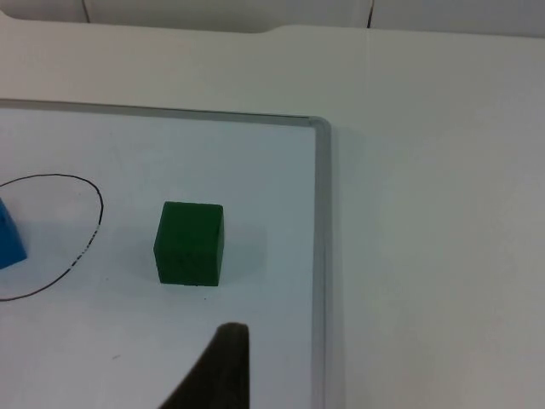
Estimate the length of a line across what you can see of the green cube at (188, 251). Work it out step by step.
Actual span ≈ 6.9 cm
Edge pixels: (186, 285), (191, 202)
Apparent span = √((191 − 186)² + (285 − 202)²) = 83 px
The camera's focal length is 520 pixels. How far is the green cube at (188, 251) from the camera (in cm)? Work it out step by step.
Depth = focal length × actual span / apparent span = 520 × 6.9 / 83 = 43.2 cm
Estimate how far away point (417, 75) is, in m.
0.65
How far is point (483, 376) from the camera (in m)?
0.39
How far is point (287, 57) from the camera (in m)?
0.67
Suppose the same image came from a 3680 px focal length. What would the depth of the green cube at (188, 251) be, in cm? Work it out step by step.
Depth = focal length × actual span / apparent span = 3680 × 6.9 / 83 = 305.9 cm
